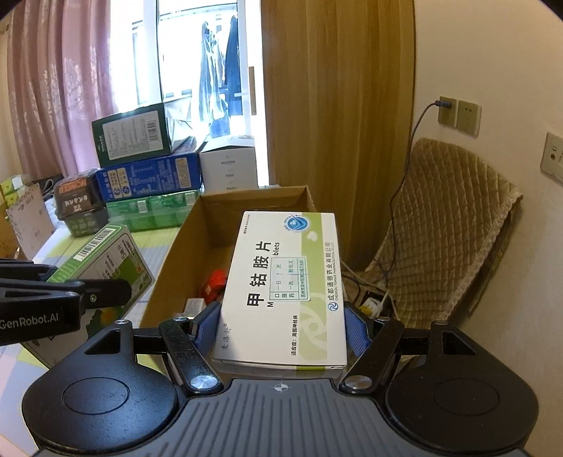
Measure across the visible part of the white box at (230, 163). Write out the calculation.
True span ≈ 12.8 cm
Edge pixels: (201, 167), (256, 161)
Span in pixels = √((256 − 201)² + (167 − 161)²) = 55 px
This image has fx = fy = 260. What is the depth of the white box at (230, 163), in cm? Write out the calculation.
Depth = focal length × true span / span in pixels = 260 × 12.8 / 55 = 60.5 cm
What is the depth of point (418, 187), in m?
0.707
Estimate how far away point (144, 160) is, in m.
0.527
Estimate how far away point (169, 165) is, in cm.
54.3
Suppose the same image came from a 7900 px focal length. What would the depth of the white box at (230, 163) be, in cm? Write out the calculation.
Depth = focal length × true span / span in pixels = 7900 × 12.8 / 55 = 1838.5 cm
